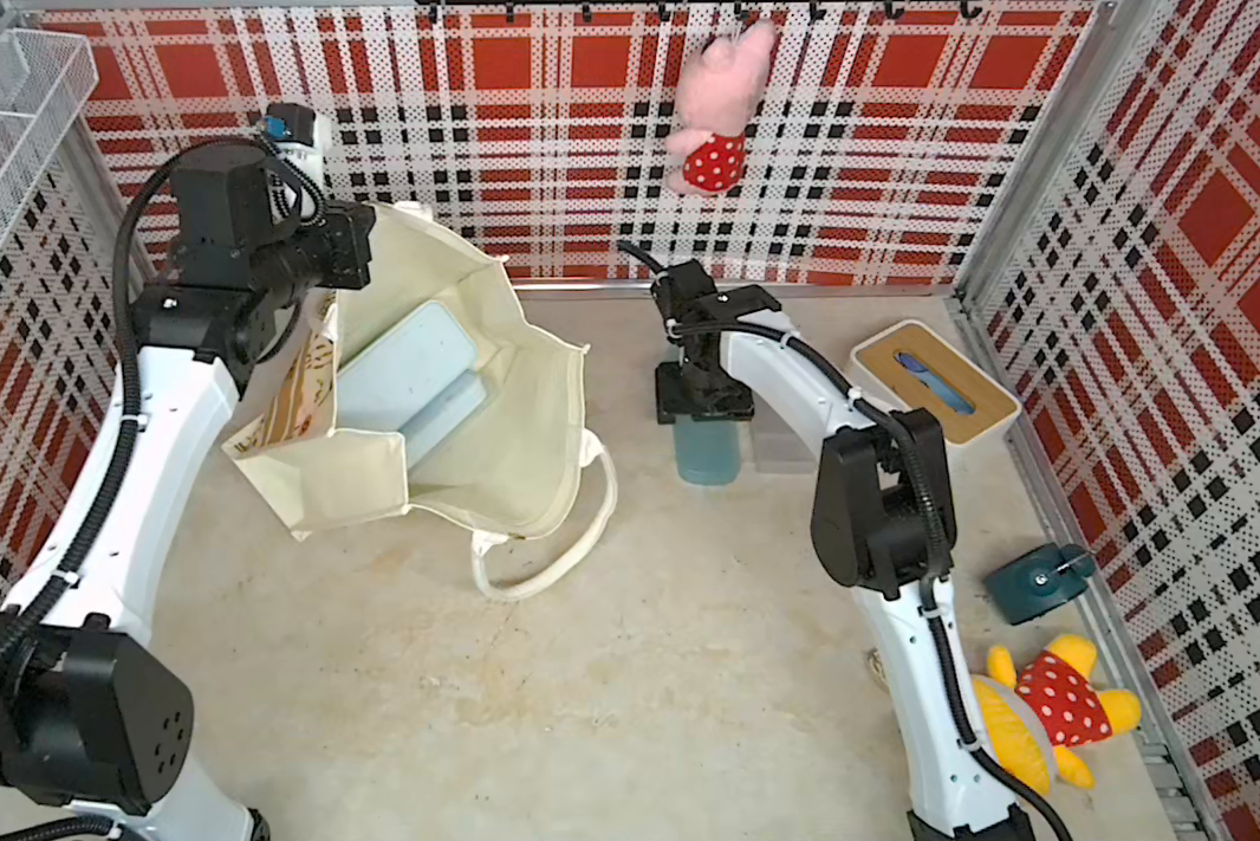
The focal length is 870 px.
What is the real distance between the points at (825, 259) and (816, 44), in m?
0.359
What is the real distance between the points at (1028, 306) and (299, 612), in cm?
100.5
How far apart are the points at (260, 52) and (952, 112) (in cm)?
83.4
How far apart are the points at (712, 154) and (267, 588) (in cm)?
70.0
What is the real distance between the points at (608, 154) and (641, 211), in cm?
11.4
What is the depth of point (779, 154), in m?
1.125
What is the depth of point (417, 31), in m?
0.977
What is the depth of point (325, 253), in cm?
69.3
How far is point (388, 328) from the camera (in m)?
0.987
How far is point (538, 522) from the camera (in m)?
0.850
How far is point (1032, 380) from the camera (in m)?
1.142
